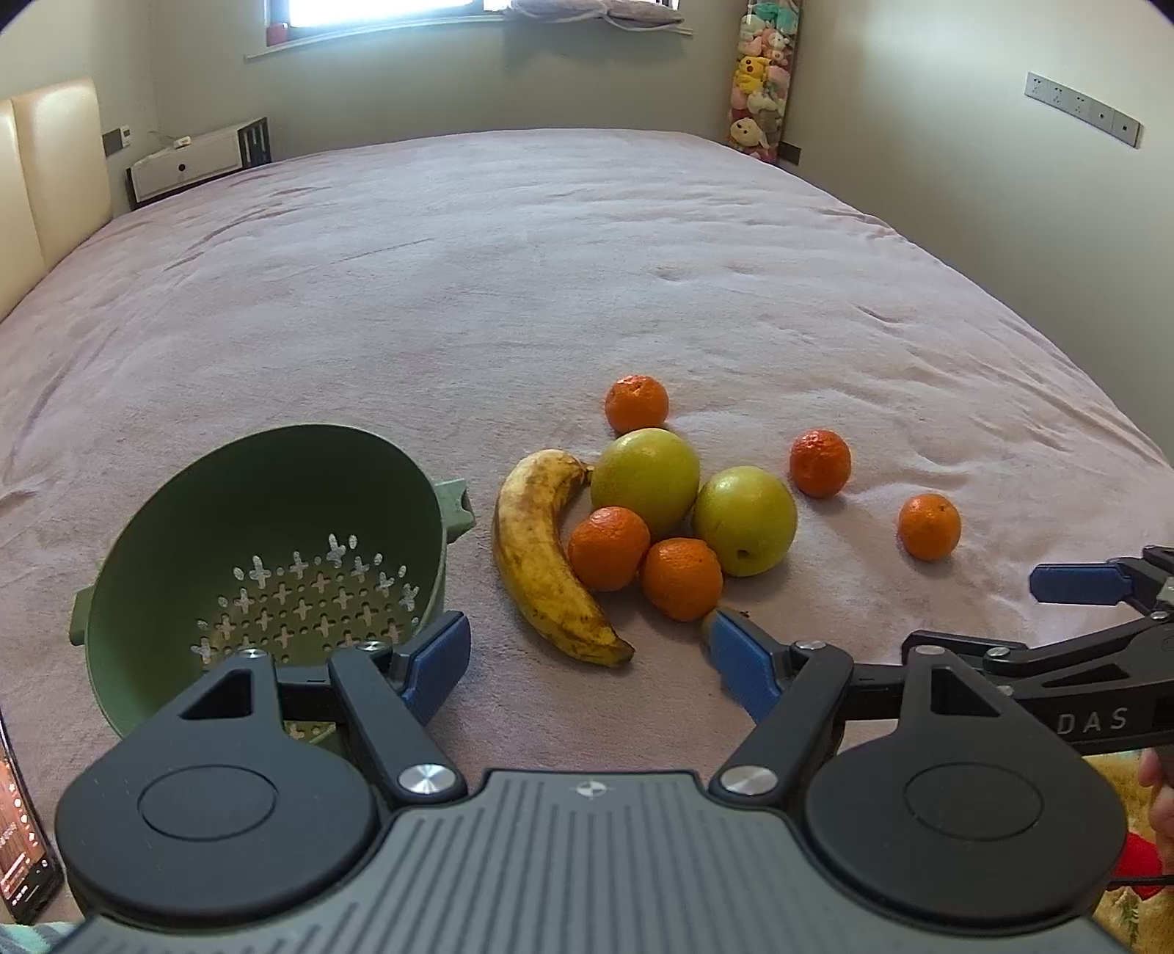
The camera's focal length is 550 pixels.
Question: need width of the small orange located at x=682, y=581
Report lengths in metres. No need to be exact. Digits only.
Answer: 0.04

